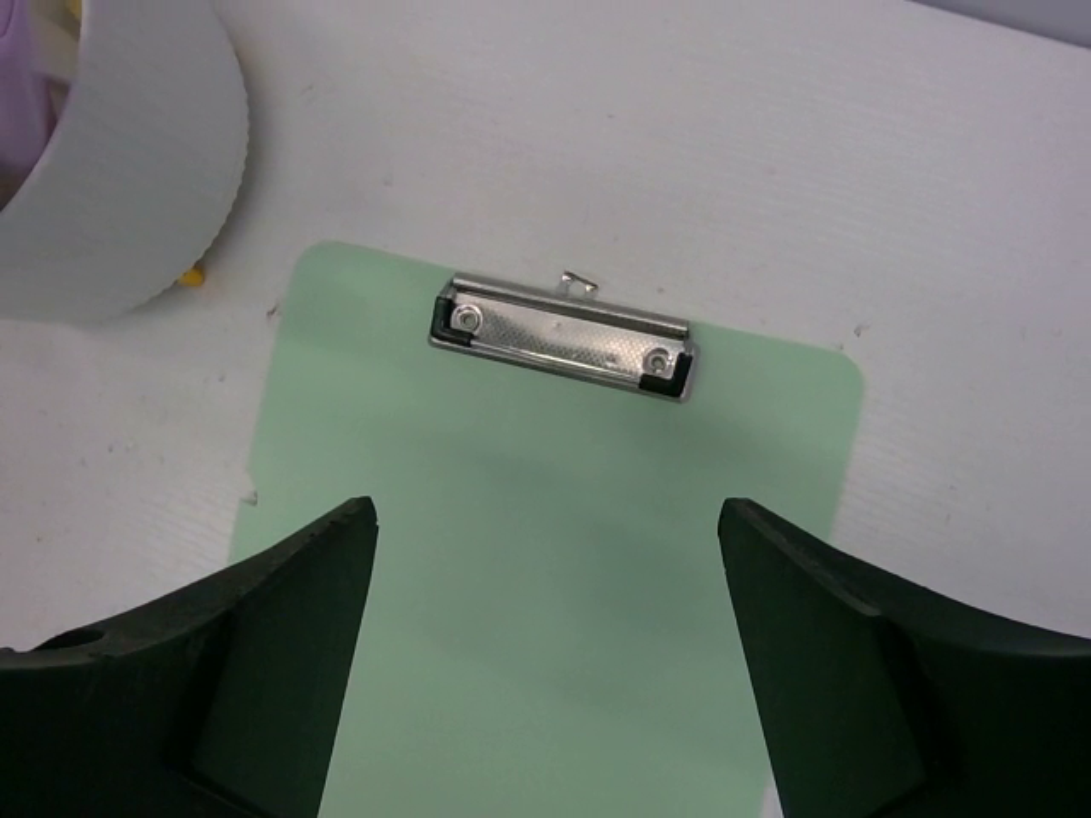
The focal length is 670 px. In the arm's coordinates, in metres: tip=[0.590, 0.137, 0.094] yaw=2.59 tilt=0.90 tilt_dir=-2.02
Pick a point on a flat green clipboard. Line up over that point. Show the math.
Flat green clipboard: at (561, 452)
Spot straight below the gripper: (580, 490)
Offset right in the image ~ -0.006 m
Offset up in the image ~ 0.014 m
Image right, in the arm's axes = (cos(yaw), sin(yaw)) = (cos(2.59), sin(2.59)) = (-0.852, 0.524)
Image up, in the arm's axes = (-sin(yaw), cos(yaw)) = (-0.524, -0.852)
Move = offset right * image right + offset up * image up = -0.006 * (-0.852, 0.524) + 0.014 * (-0.524, -0.852) = (-0.002, -0.015) m
Goal = tip + move = (0.590, 0.137) + (-0.002, -0.015) = (0.588, 0.122) m
Length of the move = sqrt((-0.002)**2 + (-0.015)**2) = 0.015 m
Lined up before the move (within 0.02 m)? 0.015 < 0.02, so yes
